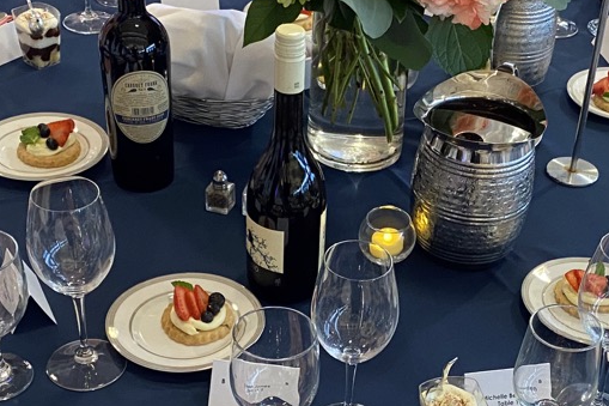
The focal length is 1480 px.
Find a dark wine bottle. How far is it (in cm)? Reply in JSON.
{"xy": [286, 191], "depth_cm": 134.8}
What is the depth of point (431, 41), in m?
1.386
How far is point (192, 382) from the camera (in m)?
1.309
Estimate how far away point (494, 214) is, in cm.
141.5
